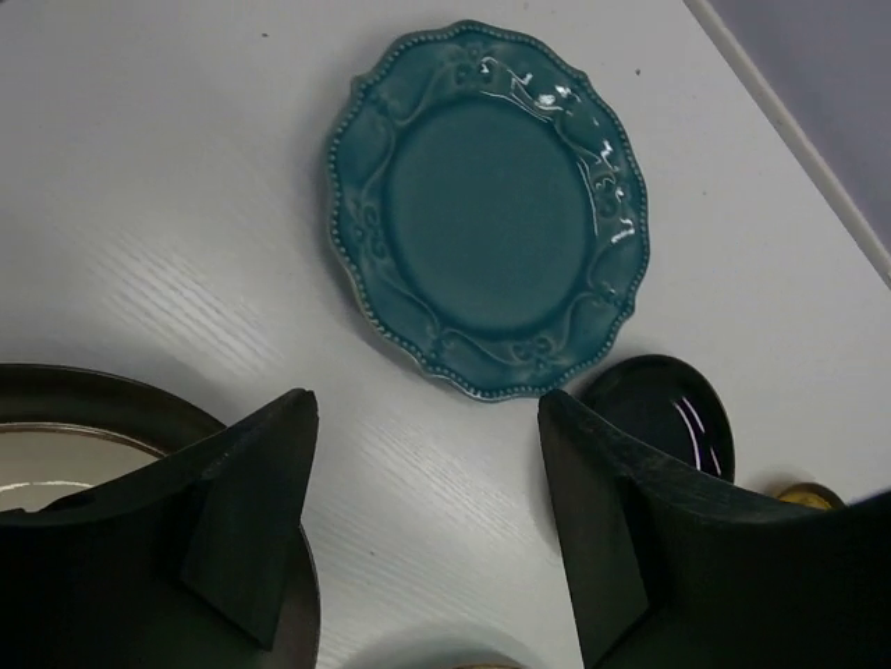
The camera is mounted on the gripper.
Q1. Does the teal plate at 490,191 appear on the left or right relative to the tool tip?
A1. right

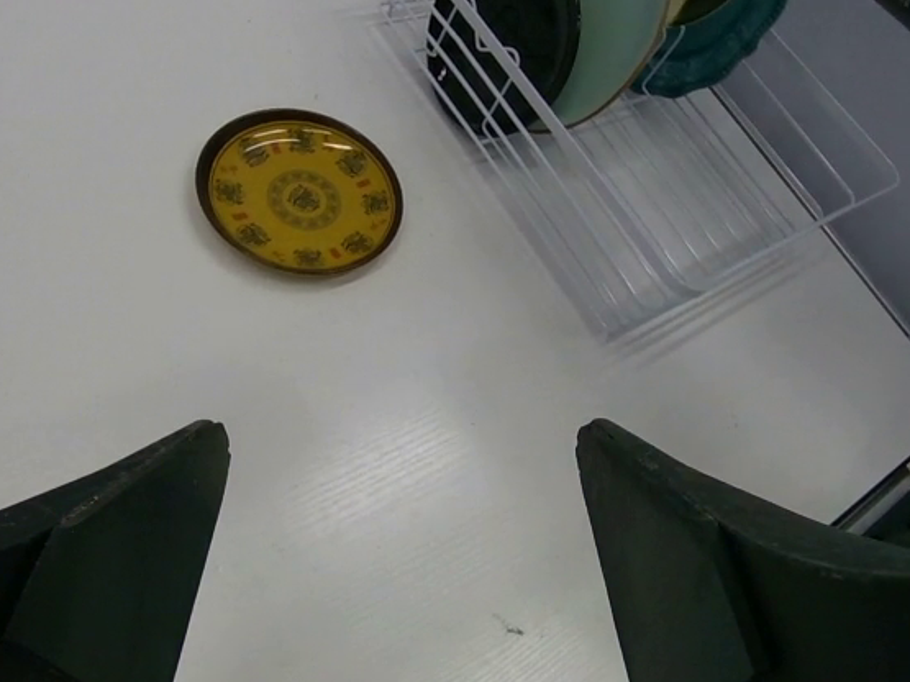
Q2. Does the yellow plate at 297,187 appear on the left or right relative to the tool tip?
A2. left

